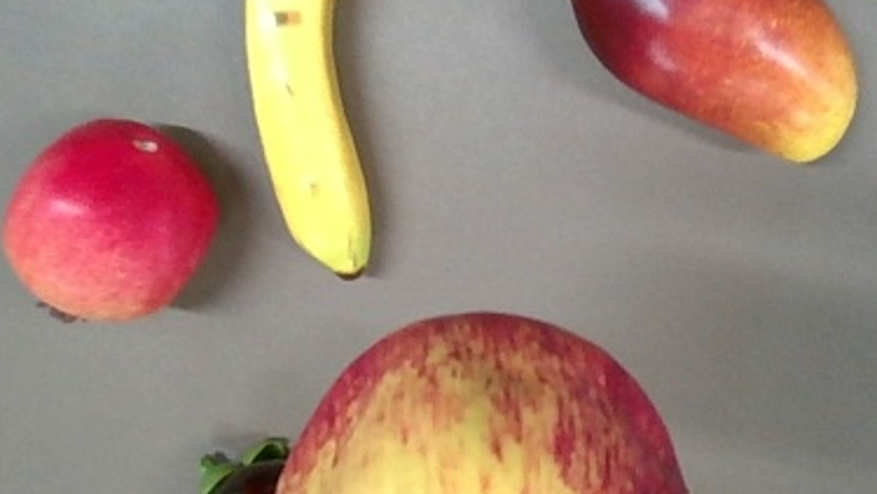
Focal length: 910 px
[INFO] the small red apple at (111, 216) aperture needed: 7.6 cm
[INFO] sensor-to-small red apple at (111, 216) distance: 33.3 cm
